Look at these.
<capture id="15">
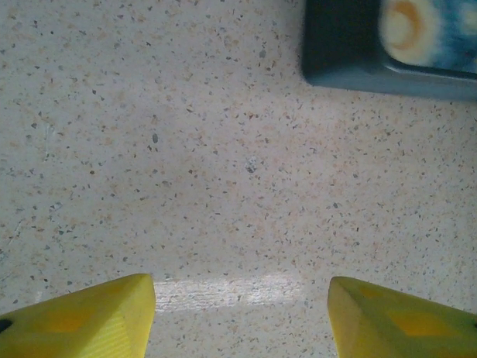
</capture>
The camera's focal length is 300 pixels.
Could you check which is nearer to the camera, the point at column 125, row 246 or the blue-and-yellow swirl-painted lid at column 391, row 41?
the blue-and-yellow swirl-painted lid at column 391, row 41
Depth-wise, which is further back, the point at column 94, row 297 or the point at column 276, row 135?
the point at column 276, row 135
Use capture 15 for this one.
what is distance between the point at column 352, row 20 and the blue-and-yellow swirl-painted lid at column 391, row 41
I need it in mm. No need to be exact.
23 millimetres
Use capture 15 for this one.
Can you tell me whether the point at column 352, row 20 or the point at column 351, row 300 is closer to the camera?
the point at column 351, row 300
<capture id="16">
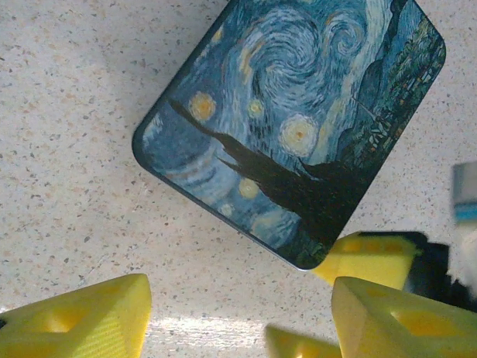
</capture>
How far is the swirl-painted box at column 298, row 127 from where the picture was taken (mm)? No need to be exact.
163 millimetres
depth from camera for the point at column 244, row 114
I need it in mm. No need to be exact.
152 millimetres
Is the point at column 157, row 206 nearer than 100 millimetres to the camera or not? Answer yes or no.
no
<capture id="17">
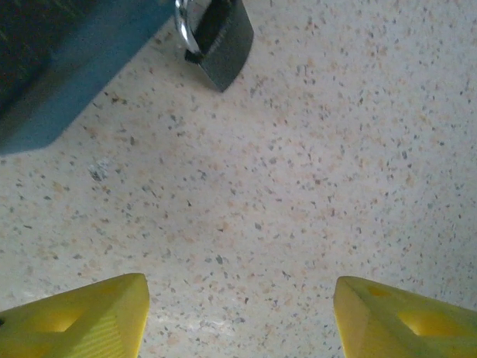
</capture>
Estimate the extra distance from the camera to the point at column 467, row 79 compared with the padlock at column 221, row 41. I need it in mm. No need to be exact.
69 millimetres
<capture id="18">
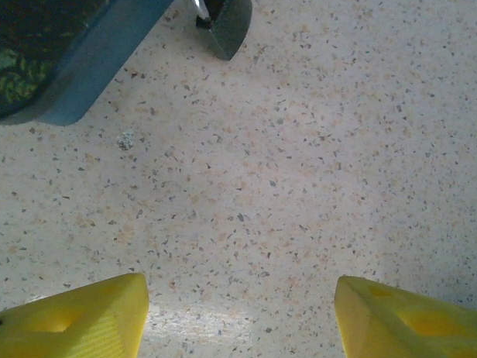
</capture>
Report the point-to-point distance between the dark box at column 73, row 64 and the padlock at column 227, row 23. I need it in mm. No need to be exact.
79 millimetres
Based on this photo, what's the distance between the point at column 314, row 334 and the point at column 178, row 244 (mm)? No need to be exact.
110 millimetres
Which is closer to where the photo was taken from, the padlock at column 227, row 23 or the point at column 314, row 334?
the padlock at column 227, row 23
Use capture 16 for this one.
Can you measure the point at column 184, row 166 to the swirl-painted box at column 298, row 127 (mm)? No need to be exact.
65 millimetres
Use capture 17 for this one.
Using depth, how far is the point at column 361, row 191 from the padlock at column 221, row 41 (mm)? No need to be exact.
115 millimetres
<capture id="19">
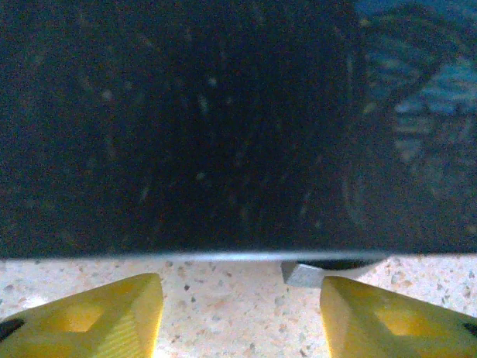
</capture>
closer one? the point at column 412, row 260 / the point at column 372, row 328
the point at column 372, row 328
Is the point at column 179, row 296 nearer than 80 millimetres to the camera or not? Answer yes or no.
no
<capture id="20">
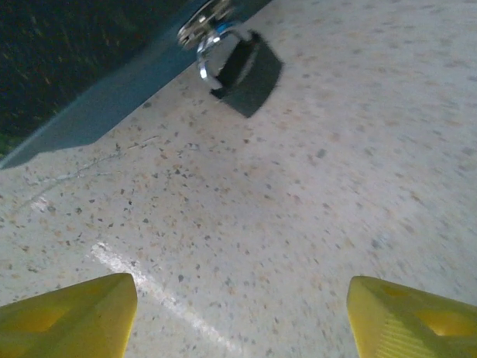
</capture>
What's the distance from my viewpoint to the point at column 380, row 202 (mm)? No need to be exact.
172 millimetres
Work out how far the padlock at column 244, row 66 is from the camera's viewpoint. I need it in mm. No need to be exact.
126 millimetres
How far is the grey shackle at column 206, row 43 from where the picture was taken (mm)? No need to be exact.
110 millimetres
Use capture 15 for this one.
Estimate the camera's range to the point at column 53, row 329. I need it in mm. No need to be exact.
64 millimetres
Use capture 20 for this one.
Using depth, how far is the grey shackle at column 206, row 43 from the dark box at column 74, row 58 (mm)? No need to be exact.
48 millimetres
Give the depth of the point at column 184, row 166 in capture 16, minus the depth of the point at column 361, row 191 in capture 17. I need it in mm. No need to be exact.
-29 millimetres
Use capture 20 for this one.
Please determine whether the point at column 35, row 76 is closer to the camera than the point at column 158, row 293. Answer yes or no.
yes
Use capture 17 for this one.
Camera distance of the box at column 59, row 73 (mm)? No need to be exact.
73 millimetres
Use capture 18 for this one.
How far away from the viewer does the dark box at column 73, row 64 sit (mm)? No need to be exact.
76 millimetres
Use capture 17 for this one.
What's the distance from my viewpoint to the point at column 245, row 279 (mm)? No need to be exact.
162 millimetres
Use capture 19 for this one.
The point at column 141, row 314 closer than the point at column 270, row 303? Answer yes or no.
yes
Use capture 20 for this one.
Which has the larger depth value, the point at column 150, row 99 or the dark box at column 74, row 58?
the point at column 150, row 99
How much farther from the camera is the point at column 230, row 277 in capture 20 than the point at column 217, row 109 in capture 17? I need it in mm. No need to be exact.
30 millimetres
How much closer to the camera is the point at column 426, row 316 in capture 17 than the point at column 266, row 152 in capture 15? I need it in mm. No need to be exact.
133 millimetres
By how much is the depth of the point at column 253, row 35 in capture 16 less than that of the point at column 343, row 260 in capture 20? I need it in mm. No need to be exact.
28 millimetres
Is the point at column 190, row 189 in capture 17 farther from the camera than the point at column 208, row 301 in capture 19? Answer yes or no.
yes
